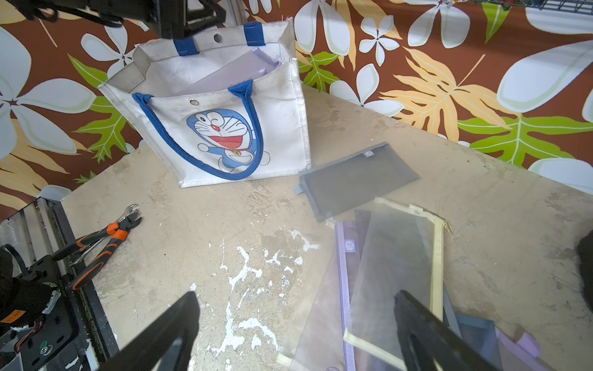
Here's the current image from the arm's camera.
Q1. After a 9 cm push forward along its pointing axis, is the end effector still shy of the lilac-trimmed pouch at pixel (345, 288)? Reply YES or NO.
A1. YES.

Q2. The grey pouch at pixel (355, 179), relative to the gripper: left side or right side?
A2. Right.

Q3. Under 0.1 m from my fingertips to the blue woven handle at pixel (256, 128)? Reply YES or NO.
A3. NO.

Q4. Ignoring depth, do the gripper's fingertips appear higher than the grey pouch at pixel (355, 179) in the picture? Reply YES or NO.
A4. NO.

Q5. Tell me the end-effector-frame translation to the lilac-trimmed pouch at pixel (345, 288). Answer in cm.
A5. Right 7.4 cm, down 18.7 cm, forward 15.6 cm.

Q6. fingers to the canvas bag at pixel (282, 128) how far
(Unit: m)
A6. 0.331 m.

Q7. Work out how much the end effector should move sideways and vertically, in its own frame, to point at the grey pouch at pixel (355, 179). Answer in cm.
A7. Right 12.7 cm, down 10.3 cm.

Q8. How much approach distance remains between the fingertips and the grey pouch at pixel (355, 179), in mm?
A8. 344 mm.

